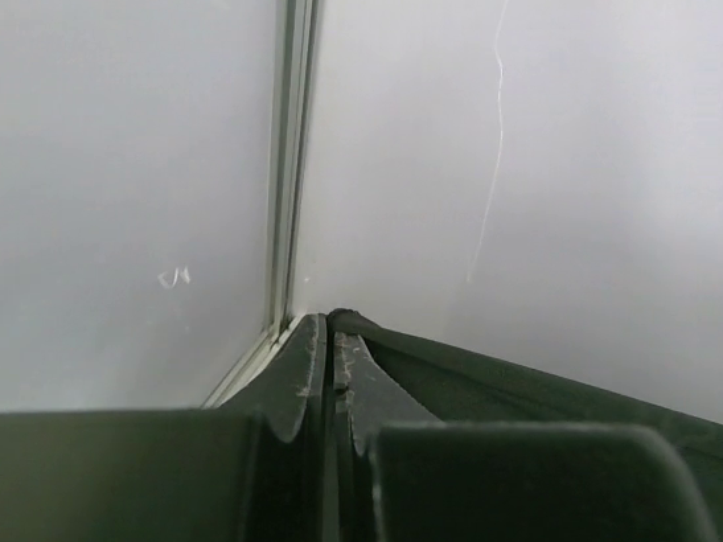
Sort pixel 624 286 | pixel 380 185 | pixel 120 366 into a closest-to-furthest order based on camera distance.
pixel 120 366 < pixel 624 286 < pixel 380 185

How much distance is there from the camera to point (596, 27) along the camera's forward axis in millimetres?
378

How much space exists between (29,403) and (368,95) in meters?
0.40

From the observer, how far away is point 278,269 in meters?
0.71

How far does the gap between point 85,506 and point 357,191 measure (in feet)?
1.85

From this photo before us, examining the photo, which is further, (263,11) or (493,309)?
(493,309)

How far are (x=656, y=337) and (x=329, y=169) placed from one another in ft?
1.26

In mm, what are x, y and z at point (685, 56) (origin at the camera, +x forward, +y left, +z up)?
(366, -227, 151)

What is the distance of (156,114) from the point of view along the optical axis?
368 mm

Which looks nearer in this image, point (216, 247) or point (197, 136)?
point (197, 136)

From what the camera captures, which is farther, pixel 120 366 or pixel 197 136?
pixel 120 366

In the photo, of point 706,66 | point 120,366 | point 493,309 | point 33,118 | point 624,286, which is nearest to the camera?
point 33,118

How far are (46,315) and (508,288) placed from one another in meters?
0.45

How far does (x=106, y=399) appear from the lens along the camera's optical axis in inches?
18.58

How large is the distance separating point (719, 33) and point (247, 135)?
1.244ft

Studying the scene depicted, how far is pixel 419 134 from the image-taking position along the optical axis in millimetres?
501

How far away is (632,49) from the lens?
0.38 m

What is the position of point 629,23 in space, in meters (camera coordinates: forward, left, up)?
(0.368, -0.189, 0.175)

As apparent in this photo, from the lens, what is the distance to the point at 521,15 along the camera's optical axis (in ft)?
1.29

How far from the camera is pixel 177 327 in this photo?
536 mm

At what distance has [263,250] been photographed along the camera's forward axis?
2.128ft

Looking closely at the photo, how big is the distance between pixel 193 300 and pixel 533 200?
14.15 inches

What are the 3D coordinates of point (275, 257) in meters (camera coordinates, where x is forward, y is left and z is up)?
(0.690, 0.116, 0.019)
